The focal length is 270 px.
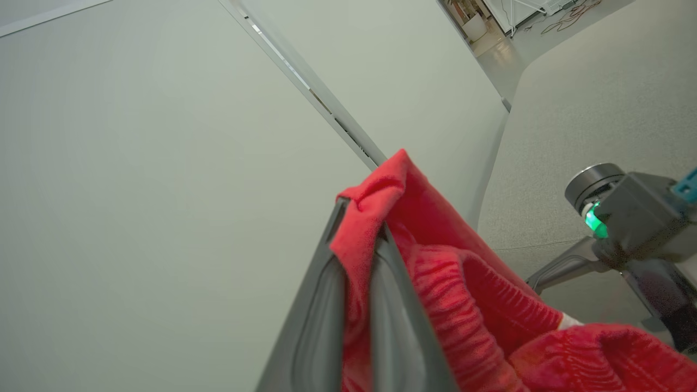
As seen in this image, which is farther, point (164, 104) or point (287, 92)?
point (287, 92)

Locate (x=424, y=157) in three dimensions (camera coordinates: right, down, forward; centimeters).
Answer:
(26.7, -10.3, 94.2)

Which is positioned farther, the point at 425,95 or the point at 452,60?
the point at 452,60

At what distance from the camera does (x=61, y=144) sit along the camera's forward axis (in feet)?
1.345

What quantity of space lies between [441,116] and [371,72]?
1.136 ft

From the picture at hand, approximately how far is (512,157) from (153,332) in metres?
0.865

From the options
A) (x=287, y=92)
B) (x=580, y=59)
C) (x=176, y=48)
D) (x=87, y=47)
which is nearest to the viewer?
(x=87, y=47)

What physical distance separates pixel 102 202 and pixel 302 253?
385 millimetres

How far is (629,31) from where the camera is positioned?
2.365 feet

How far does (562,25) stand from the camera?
97.58 inches

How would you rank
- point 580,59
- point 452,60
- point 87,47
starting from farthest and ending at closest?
point 452,60
point 580,59
point 87,47

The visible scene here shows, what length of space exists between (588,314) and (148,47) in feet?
3.263

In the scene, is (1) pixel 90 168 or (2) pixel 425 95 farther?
(2) pixel 425 95

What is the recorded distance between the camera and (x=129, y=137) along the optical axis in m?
0.472

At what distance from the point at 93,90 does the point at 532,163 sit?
912mm

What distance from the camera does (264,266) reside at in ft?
1.855

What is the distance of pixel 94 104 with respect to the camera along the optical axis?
452 mm

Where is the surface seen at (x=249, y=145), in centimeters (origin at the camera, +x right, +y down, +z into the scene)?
(-23.0, -9.6, 61.1)

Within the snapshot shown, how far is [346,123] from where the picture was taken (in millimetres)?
797

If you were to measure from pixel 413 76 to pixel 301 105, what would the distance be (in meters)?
0.518

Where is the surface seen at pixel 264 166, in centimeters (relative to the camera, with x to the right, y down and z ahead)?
(-19.9, -4.6, 62.0)

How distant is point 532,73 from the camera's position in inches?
41.41

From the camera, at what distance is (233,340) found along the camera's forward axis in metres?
0.498
